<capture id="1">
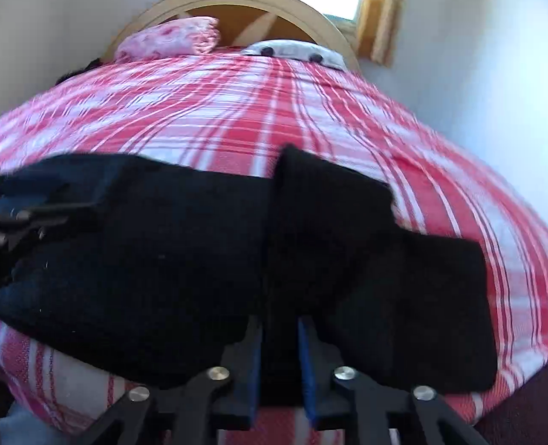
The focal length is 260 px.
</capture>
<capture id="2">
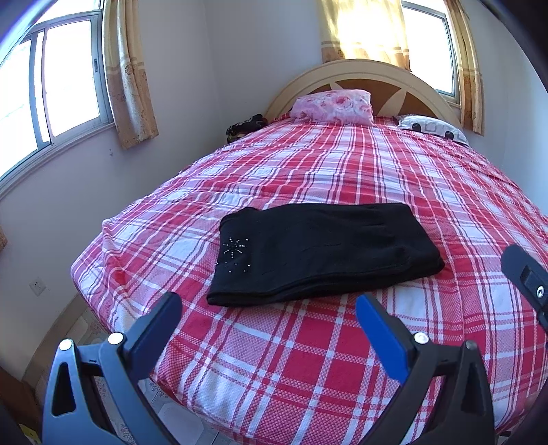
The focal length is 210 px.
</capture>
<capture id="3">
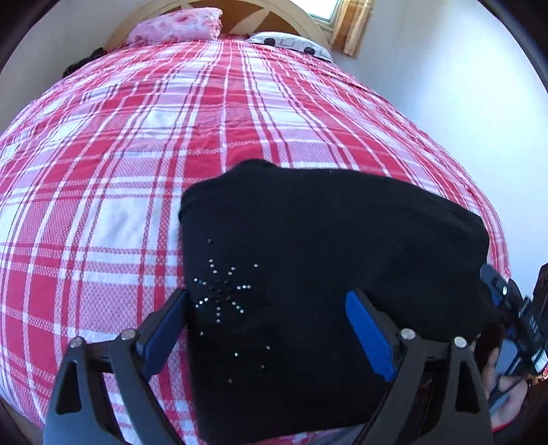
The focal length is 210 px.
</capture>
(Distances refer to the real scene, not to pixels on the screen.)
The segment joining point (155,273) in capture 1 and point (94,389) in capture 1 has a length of 6.2 centimeters.
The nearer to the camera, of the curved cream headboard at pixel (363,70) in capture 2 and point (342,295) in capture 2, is point (342,295) in capture 2.
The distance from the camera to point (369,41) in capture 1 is 148.5 centimeters.
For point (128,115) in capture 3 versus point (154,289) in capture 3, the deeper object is point (128,115) in capture 3.
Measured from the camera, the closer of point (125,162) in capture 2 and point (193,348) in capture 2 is point (193,348) in capture 2.
